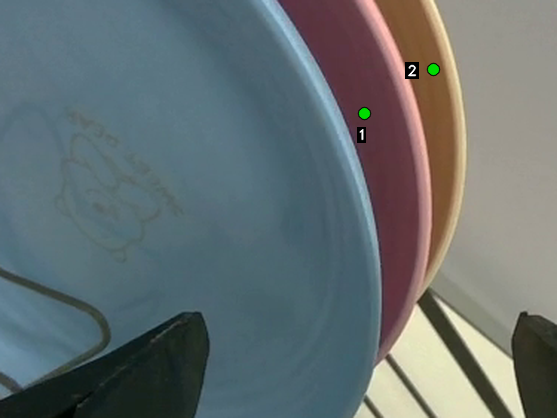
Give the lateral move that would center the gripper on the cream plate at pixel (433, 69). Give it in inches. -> 0.8 in right
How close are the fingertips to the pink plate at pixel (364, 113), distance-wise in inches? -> 2.1 in
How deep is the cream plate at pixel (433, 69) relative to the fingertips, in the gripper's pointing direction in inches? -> 1.9 in
